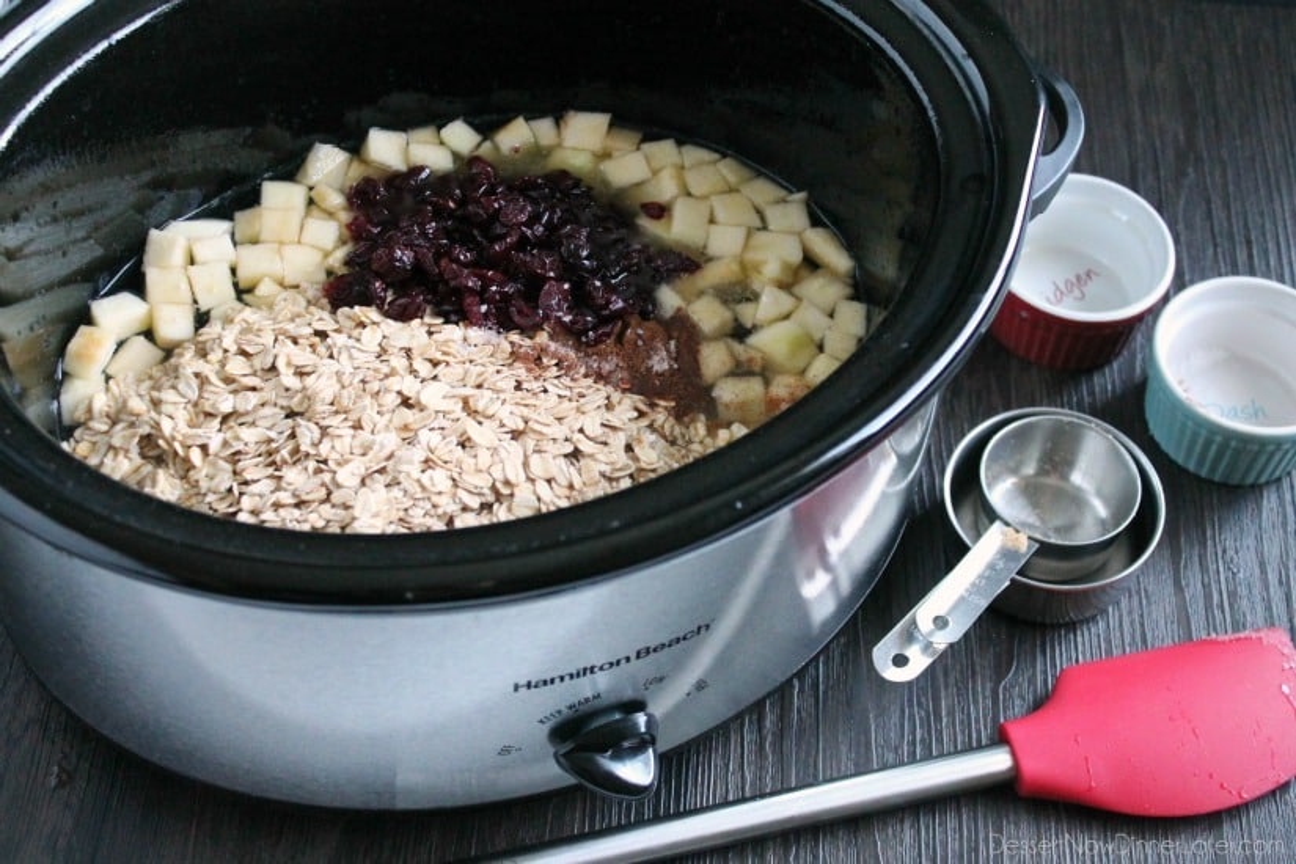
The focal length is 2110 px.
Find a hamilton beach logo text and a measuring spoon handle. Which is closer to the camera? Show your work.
Hamilton beach logo text: at (615, 662), depth: about 66.9 cm
Measuring spoon handle: at (954, 604), depth: about 74.5 cm
Compare the depths: 66.9 < 74.5
Closer: hamilton beach logo text
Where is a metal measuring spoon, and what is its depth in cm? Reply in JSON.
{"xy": [1025, 525], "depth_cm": 80.7}
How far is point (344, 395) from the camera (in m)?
0.746
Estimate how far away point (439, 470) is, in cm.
71.7
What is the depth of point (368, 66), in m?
0.857
